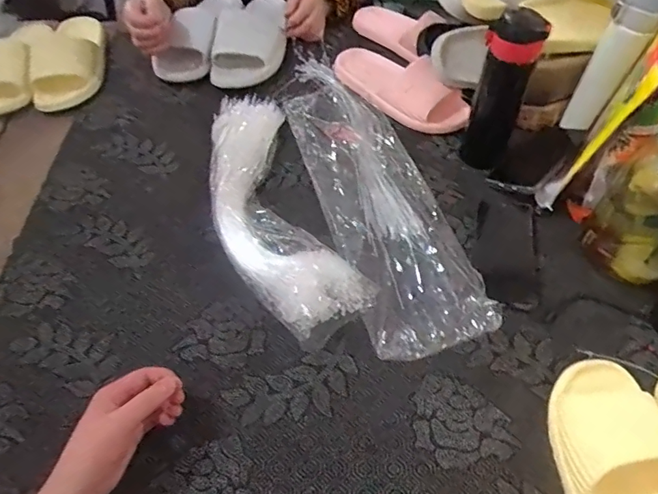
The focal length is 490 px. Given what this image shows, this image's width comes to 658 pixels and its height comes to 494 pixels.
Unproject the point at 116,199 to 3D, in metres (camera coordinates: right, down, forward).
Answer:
(-0.305, -0.069, 0.699)

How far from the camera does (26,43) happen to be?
0.80 metres

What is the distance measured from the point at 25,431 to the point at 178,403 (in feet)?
0.57

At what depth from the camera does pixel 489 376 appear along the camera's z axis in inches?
20.90

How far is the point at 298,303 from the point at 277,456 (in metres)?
0.16

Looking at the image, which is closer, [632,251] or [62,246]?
[632,251]

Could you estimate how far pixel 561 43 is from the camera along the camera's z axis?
0.67m

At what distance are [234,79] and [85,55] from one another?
342mm

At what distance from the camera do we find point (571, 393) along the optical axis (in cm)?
50.0

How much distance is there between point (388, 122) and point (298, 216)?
22.5 cm

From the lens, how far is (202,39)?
31.94 inches

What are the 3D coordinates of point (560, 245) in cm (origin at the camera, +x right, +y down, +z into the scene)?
(29.9, -0.2, 62.8)

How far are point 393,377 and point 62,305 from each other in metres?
0.41

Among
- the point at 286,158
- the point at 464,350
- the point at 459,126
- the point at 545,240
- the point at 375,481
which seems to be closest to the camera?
the point at 375,481

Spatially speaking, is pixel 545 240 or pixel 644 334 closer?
pixel 644 334

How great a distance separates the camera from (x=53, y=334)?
573 millimetres

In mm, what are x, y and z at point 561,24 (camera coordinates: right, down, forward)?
(328, -314, 687)

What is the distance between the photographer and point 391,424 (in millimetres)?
502

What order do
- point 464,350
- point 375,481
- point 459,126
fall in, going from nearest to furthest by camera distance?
point 375,481 → point 464,350 → point 459,126

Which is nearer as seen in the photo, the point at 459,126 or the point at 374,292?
the point at 374,292

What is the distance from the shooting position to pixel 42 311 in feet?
1.95

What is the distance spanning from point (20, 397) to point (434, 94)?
67.3 cm

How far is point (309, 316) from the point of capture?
534 mm
